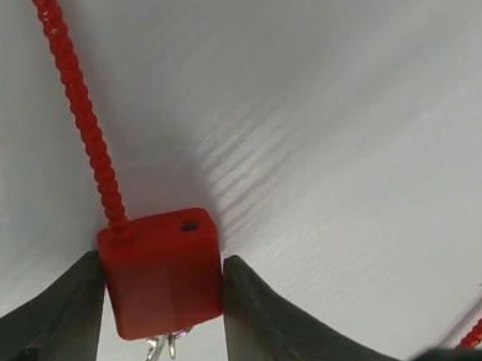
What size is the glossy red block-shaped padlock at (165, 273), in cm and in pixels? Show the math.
Real size ≈ 3.4 cm
Endpoints: (152, 215), (178, 330)
Size in the image = √((178 - 152)² + (330 - 215)²) = 118 px
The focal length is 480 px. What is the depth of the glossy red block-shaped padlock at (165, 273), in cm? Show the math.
Distance = focal length · real size / size in the image = 480 · 3.4 / 118 = 13.8 cm
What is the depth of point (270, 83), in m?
0.129
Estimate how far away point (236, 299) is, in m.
0.110
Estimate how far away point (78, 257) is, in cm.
14.8
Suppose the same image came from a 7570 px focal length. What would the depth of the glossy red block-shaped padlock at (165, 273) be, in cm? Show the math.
Distance = focal length · real size / size in the image = 7570 · 3.4 / 118 = 218.1 cm
